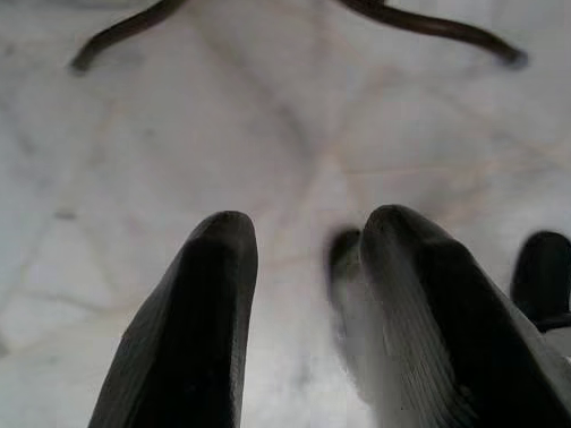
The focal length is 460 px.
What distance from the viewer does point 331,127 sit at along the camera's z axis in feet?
2.092

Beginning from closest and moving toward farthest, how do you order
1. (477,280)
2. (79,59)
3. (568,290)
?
(477,280)
(568,290)
(79,59)

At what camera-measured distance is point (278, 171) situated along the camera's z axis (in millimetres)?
643

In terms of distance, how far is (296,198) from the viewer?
2.101ft

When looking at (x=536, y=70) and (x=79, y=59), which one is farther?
(x=79, y=59)

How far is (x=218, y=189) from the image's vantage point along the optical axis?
65.0 centimetres

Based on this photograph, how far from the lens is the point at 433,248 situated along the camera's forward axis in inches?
2.89

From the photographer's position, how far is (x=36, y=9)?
31.92 inches

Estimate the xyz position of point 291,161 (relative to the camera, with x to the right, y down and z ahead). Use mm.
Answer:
(8, -74, 642)

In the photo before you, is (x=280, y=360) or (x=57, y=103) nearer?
(x=280, y=360)

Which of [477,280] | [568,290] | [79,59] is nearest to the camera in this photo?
[477,280]

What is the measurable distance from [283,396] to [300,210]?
0.256m

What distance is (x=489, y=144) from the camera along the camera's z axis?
2.040 feet

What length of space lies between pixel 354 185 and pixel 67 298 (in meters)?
0.444

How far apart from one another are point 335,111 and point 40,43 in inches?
21.79

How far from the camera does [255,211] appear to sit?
25.39 inches

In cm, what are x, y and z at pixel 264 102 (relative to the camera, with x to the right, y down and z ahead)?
(-3.0, -15.8, 64.9)

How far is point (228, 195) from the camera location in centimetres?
64.9

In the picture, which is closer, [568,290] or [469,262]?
[469,262]

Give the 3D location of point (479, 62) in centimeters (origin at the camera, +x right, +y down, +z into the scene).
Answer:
(26.7, -20.8, 62.8)

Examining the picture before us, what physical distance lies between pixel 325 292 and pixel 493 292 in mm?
577

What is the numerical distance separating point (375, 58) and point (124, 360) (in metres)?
0.635

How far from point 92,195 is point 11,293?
0.193 meters
